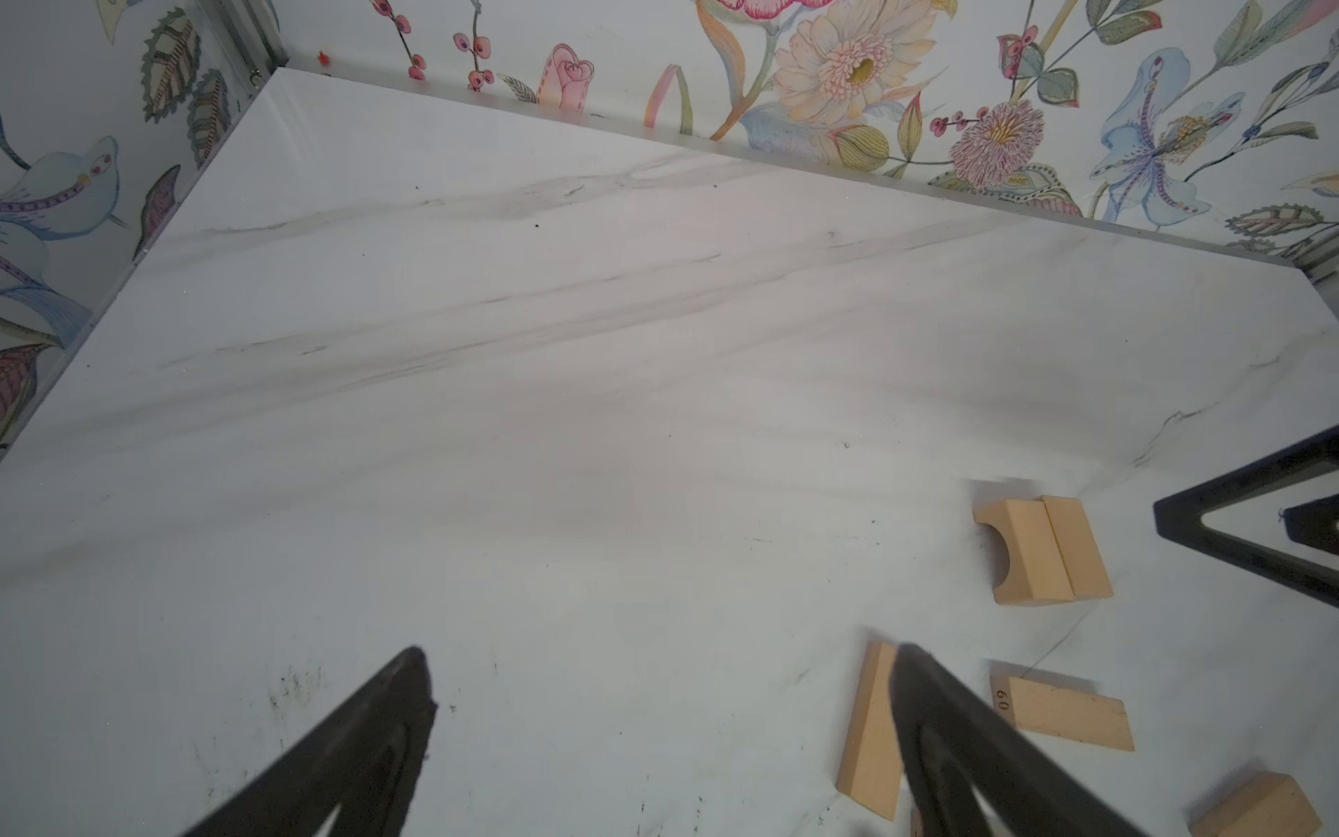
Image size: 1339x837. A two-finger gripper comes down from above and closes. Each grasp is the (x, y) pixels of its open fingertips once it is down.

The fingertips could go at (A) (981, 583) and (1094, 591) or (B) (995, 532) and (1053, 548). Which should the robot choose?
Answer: A

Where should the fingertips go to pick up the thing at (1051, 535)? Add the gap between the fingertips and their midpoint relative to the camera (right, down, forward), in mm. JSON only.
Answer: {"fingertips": [[1031, 497], [1066, 617]], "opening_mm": 75, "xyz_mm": [266, 95, 324]}

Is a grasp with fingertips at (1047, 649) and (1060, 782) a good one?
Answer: Yes

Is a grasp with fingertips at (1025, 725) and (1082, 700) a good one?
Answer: No

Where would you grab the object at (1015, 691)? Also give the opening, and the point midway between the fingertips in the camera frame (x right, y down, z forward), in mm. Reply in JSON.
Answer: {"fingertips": [[1045, 667], [1064, 762]], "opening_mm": 46, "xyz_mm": [236, 173, 283]}

